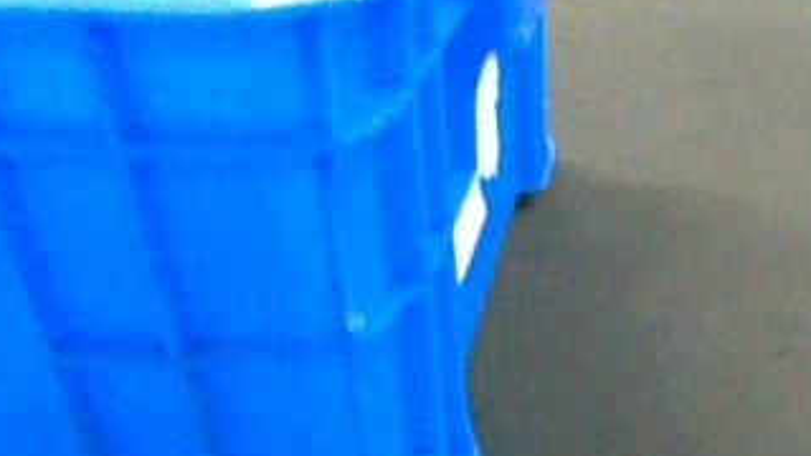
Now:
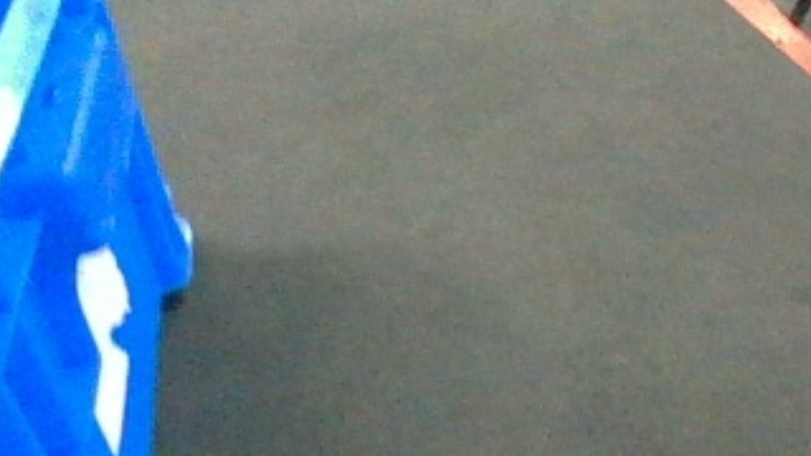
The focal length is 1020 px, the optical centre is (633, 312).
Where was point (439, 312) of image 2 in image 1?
[779, 263]
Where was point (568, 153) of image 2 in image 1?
out of view
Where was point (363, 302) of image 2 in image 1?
[703, 240]
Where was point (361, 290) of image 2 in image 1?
[702, 230]
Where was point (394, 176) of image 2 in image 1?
[750, 147]
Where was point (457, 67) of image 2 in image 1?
out of view
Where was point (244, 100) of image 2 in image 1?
[618, 68]
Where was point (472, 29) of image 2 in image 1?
out of view
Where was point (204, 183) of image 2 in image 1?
[569, 122]
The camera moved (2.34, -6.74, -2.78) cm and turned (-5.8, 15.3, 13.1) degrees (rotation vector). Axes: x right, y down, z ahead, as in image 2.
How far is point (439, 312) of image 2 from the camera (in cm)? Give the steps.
In image 1: (779, 263)
Lens distortion: small
Corrected for the turn = (779, 263) rotated by (5.8, -15.3, -13.1) degrees = (480, 158)
Disparity in y = 158 − 312 = -154 px
Pixels from centre = 158 − 312 = -154 px
Depth = (focal length × move down − pixels from centre × move ahead) / disparity = (1020 × (-6.74) − (-154) × (-2.78)) / (-154) = (-6874.8 − 428.12) / (-154) = -7302.92 / (-154) = 47.4 cm
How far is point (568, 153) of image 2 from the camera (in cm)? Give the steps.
In image 1: out of view, so can't triangulate
Estimated depth ≈ 60.9 cm
